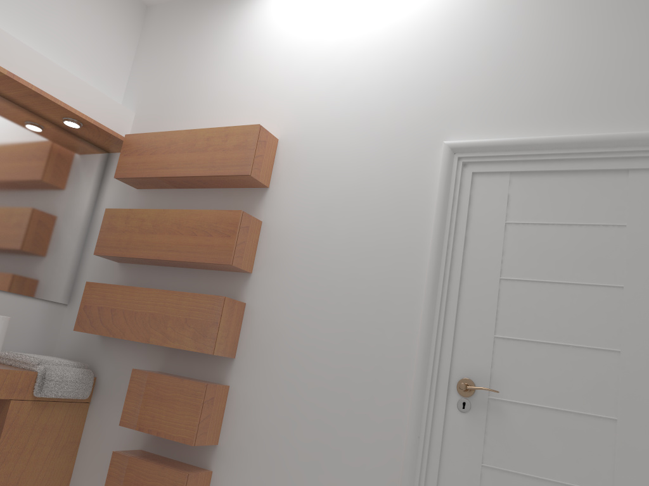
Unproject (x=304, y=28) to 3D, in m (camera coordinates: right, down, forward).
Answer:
(-0.10, -1.07, 2.79)

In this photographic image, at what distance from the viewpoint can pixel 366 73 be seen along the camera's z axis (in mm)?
2545

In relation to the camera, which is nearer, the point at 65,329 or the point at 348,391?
the point at 348,391

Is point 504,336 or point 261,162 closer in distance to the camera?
point 504,336

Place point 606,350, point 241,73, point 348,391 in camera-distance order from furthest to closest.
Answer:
point 241,73 > point 348,391 > point 606,350

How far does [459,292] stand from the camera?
207 cm

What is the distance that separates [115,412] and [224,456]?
0.67 m

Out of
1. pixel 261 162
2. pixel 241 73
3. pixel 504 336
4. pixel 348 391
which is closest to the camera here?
pixel 504 336

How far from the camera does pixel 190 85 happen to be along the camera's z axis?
3.07m

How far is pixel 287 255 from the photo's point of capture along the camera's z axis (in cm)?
246

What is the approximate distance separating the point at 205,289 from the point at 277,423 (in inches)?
28.5

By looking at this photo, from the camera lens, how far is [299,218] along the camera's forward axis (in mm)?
2491

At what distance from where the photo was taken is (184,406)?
2296mm

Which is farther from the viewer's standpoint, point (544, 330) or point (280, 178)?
point (280, 178)

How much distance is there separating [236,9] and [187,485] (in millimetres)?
2387

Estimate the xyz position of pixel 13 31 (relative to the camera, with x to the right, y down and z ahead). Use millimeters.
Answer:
(-1503, -1022, 2718)

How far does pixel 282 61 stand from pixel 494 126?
1160 millimetres

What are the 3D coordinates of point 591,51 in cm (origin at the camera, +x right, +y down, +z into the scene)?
(99, -71, 209)

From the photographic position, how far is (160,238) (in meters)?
2.62

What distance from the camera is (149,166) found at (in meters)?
2.79

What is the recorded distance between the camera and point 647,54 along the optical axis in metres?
2.00

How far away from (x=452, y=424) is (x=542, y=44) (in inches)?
58.3

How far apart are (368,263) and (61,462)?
173 cm
